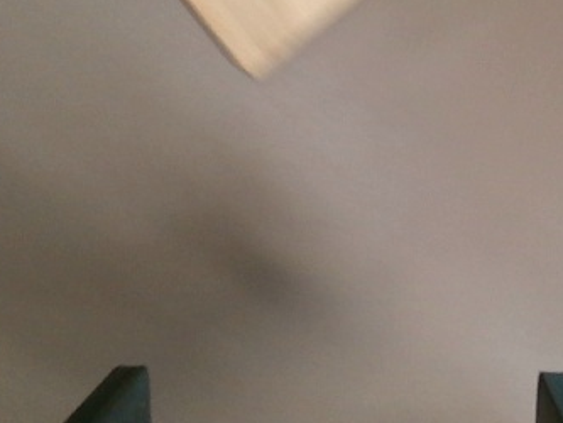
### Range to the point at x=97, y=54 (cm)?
51.5

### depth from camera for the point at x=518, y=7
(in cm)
62.7

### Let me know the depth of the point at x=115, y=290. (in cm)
59.7

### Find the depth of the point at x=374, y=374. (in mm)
750

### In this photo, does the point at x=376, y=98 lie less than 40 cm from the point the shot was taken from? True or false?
false

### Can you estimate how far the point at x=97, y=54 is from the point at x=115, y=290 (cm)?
20.2

